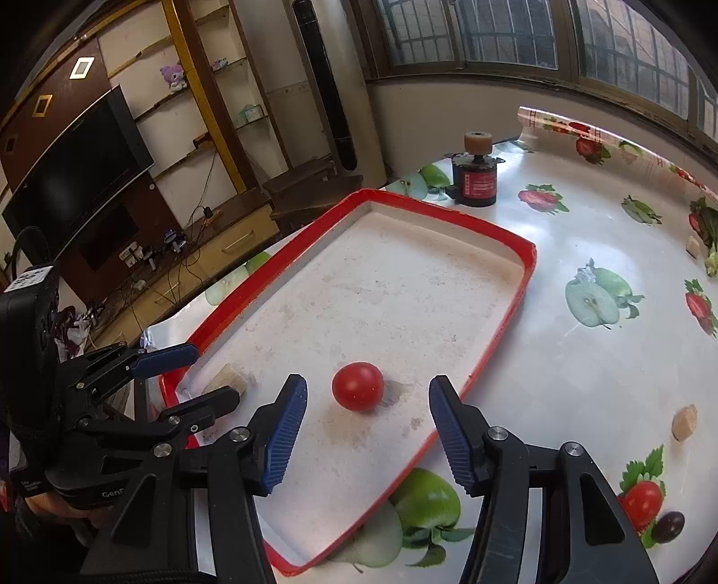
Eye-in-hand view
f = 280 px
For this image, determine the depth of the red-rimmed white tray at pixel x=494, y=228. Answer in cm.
22.5 centimetres
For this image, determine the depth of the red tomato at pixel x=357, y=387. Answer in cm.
16.2 centimetres
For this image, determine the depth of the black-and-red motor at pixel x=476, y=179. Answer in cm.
28.2 centimetres
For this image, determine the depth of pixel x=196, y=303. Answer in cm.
27.8 centimetres
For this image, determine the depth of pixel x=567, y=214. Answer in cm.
26.8 centimetres
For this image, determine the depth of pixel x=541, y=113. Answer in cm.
32.1 centimetres
